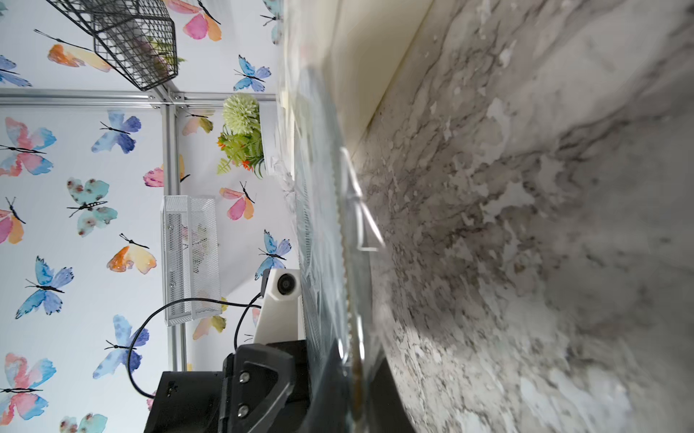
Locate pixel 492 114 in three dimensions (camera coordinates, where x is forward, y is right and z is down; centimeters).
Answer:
(10.9, 6.5, -4.2)

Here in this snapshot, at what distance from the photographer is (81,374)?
0.607 metres

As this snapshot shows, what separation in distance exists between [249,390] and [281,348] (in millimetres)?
44

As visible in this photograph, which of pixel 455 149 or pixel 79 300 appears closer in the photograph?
pixel 455 149

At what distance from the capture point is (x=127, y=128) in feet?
2.233

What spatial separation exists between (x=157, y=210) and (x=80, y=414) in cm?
49.2

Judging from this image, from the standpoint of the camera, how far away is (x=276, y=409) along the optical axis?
15.5 centimetres

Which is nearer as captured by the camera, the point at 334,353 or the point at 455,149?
the point at 334,353

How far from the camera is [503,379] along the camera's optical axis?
0.384 feet

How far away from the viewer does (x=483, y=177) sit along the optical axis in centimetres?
11.7

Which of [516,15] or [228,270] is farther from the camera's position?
[228,270]

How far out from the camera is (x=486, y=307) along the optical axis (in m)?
0.123

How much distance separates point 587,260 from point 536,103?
2.15 inches

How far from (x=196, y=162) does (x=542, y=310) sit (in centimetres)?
84.6

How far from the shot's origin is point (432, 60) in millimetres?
144

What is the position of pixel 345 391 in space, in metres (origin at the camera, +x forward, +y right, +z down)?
(0.072, -0.001, 0.049)

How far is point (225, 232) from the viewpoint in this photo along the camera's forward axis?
2.378ft
